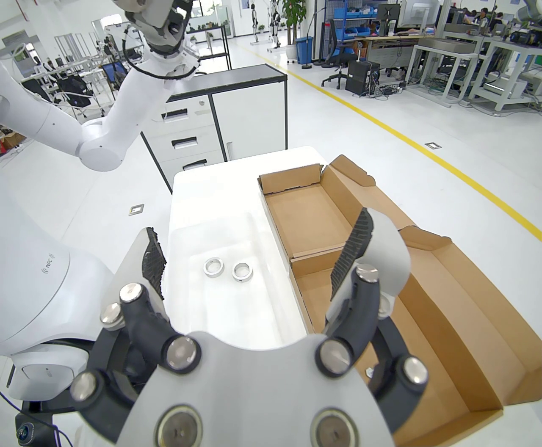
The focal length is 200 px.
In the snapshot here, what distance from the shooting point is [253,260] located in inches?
20.08

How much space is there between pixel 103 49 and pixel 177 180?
574.9 cm

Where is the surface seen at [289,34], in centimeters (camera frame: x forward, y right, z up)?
(463.2, 66.4, 423.7)

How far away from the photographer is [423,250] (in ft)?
1.64

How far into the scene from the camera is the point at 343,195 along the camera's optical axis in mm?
587

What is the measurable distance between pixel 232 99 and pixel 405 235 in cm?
91.0

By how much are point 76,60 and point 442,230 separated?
690.8cm

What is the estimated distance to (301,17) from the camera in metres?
4.44

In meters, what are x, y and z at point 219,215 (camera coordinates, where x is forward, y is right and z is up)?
(0.634, -0.133, -0.004)

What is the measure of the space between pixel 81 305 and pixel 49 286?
6.5 centimetres

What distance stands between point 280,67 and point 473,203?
4541 millimetres

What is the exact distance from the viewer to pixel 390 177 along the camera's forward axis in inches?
68.07

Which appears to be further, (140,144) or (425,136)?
(140,144)

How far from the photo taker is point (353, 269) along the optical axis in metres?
0.08

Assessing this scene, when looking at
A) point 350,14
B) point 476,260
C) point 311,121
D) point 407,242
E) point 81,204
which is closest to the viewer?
point 407,242

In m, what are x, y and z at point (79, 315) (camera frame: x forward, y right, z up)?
(0.364, -0.337, -0.188)

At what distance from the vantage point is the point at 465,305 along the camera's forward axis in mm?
375

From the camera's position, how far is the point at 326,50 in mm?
4280

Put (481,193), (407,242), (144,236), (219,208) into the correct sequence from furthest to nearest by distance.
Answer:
(481,193)
(219,208)
(407,242)
(144,236)

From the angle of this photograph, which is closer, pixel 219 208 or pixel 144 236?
pixel 144 236

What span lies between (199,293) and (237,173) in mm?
470

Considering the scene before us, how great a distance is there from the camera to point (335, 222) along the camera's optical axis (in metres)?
0.57

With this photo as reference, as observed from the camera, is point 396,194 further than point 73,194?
No
